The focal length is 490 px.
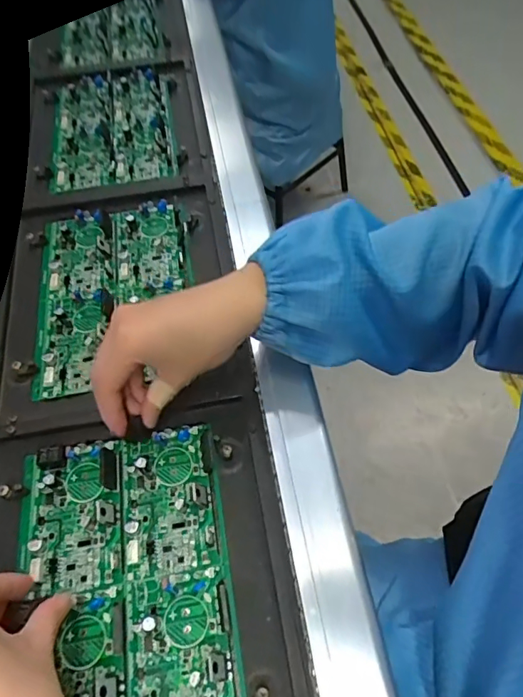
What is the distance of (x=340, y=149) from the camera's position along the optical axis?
1.51 m

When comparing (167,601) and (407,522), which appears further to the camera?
(407,522)

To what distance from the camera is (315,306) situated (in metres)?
0.34

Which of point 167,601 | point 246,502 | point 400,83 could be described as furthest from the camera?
point 400,83

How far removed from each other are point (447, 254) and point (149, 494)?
29.6 cm

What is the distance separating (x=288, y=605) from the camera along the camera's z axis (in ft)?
1.10

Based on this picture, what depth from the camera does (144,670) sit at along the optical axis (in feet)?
1.05

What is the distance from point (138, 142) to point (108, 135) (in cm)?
3.7

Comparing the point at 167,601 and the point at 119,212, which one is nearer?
the point at 167,601

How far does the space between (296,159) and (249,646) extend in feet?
4.23

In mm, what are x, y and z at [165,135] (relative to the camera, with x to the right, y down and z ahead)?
(-117, -261, 595)

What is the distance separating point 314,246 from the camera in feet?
1.12

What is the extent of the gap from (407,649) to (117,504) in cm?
27.0

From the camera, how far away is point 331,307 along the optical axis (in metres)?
0.34

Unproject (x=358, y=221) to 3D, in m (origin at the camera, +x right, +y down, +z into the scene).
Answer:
(0.072, -0.094, 0.358)

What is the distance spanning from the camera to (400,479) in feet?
3.74

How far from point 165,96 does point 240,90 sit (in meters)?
0.53

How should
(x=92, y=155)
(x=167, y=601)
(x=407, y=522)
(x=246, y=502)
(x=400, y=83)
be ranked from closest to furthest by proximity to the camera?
(x=167, y=601) → (x=246, y=502) → (x=92, y=155) → (x=407, y=522) → (x=400, y=83)

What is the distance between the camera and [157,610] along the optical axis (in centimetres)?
33.7

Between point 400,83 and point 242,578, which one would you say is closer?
point 242,578

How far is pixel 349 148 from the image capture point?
1.54 m

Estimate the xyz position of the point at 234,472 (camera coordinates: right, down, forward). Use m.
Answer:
(-0.022, 0.099, 0.386)

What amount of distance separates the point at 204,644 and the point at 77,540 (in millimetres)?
119
